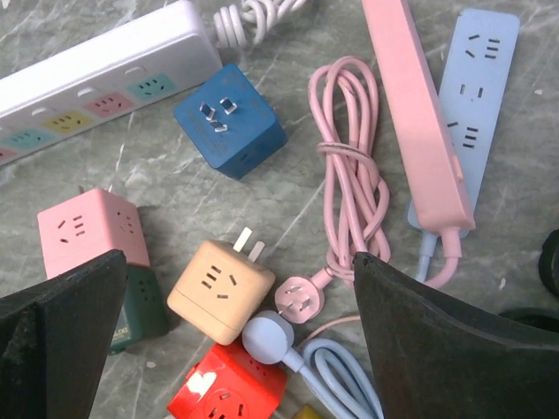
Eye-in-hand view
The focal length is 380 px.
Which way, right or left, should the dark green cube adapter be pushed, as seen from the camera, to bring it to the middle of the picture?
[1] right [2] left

[1]

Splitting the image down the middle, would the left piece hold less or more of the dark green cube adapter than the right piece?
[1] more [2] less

[1]

